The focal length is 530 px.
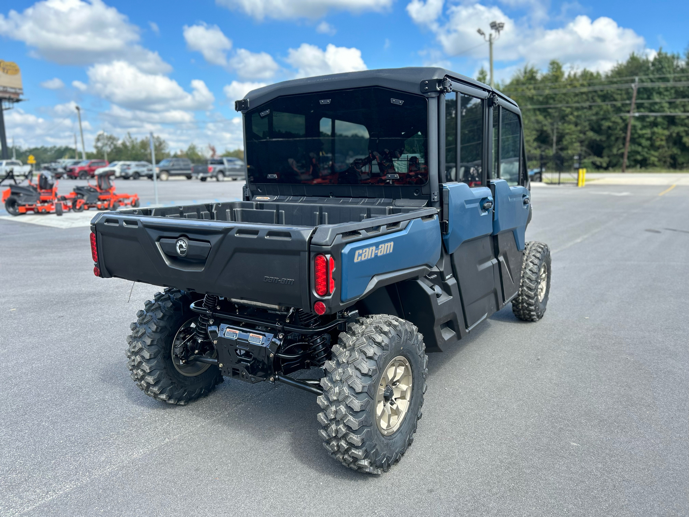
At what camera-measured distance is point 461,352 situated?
5.21 metres

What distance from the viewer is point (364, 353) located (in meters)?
3.03

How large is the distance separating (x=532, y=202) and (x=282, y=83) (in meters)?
20.5

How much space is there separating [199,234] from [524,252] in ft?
13.0

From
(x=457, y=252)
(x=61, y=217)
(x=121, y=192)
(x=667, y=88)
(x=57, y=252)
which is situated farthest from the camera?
(x=667, y=88)

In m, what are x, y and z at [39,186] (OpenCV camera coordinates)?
(-10.39, -2.44, 17.97)

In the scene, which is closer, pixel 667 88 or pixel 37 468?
pixel 37 468

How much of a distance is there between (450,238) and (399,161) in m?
0.71

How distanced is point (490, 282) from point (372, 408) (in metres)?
2.13

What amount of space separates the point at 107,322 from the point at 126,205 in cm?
1445

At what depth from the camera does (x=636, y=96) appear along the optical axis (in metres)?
61.1

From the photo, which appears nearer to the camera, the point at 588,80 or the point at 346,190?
the point at 346,190

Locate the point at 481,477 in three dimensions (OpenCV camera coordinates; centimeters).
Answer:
(80, 128, 310)

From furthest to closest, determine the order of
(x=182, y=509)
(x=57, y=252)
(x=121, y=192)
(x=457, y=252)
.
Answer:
(x=121, y=192)
(x=57, y=252)
(x=457, y=252)
(x=182, y=509)

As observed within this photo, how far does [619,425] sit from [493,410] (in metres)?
0.86

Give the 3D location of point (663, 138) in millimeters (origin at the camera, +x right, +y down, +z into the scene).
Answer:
(35720, -13408, 59156)

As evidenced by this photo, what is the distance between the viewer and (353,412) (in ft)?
9.67

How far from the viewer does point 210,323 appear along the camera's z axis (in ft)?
11.6

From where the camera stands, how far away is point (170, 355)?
3896 mm

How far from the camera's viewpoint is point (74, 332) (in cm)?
579

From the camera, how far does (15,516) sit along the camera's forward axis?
9.12 ft

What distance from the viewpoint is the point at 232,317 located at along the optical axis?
3.41 metres

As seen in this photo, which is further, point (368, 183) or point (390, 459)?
point (368, 183)
